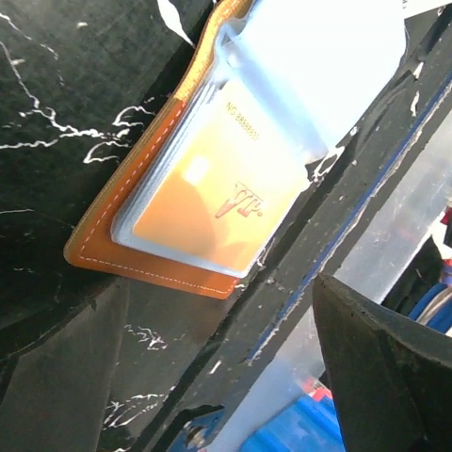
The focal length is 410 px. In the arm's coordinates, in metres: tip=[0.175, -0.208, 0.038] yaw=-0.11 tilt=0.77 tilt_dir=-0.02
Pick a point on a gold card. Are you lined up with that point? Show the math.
Gold card: at (234, 184)
Spot straight below the gripper: (195, 260)
Gap right in the picture ~ 0.020 m
Gap up in the picture ~ 0.026 m
Picture right, in the arm's axes = (cos(yaw), sin(yaw)) = (cos(-0.11), sin(-0.11)) = (0.994, -0.110)
Picture up, in the arm's axes = (-sin(yaw), cos(yaw)) = (0.110, 0.994)
Move = gap right * picture right + gap up * picture up = 0.020 * (0.994, -0.110) + 0.026 * (0.110, 0.994) = (0.023, 0.024) m
Goal = tip + move = (0.175, -0.208) + (0.023, 0.024) = (0.198, -0.184) m
Distance to move = sqrt(0.023**2 + 0.024**2) = 0.033 m
Lined up (within 0.02 m)? 0.033 >= 0.02, so no
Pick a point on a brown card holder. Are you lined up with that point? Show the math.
Brown card holder: at (92, 253)
Spot straight below the gripper: (195, 260)
Gap right in the picture ~ -0.034 m
Gap up in the picture ~ 0.027 m
Picture right, in the arm's axes = (cos(yaw), sin(yaw)) = (cos(-0.11), sin(-0.11)) = (0.994, -0.110)
Picture up, in the arm's axes = (-sin(yaw), cos(yaw)) = (0.110, 0.994)
Move = gap right * picture right + gap up * picture up = -0.034 * (0.994, -0.110) + 0.027 * (0.110, 0.994) = (-0.031, 0.031) m
Goal = tip + move = (0.175, -0.208) + (-0.031, 0.031) = (0.144, -0.177) m
Distance to move = sqrt((-0.031)**2 + 0.031**2) = 0.044 m
Lined up (within 0.02 m)? 0.044 >= 0.02, so no
